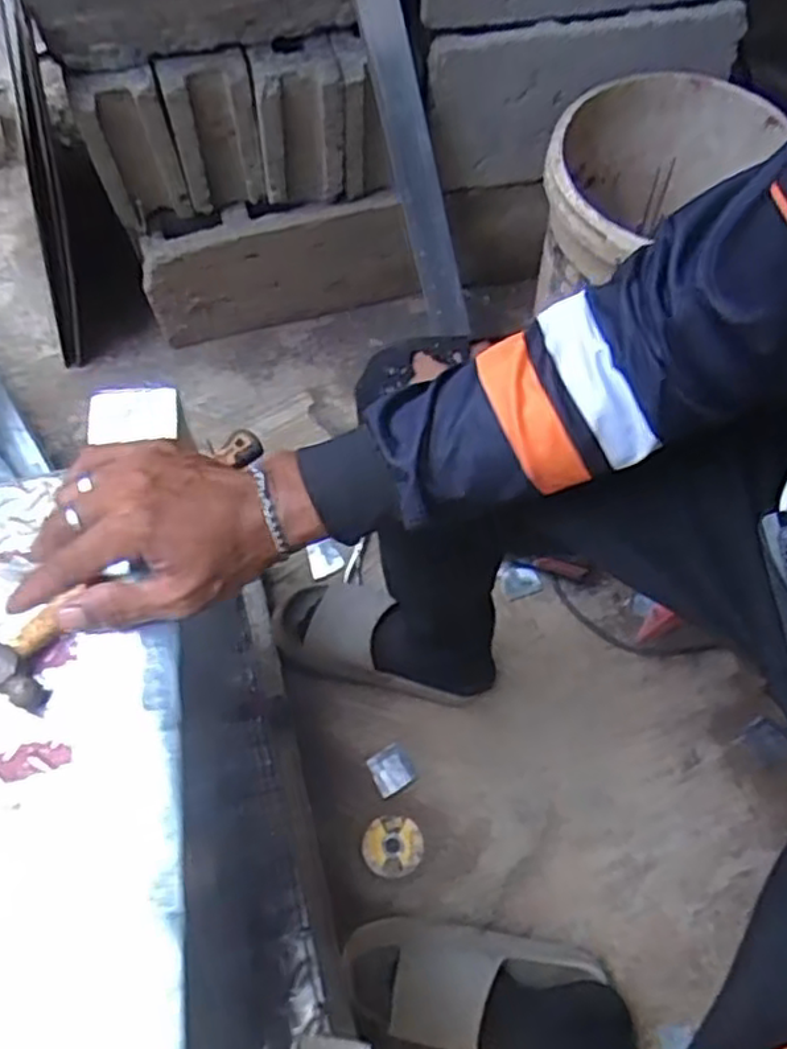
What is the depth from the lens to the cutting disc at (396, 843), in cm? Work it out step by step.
Edge pixels: (392, 815), (392, 880)
Real size across the view: about 7.4 cm
Apparent size = 880 - 815 = 65 px
Focal length: about 800 px
Depth = focal length * real size / apparent size = 800 * 7.4 / 65 = 91.1 cm
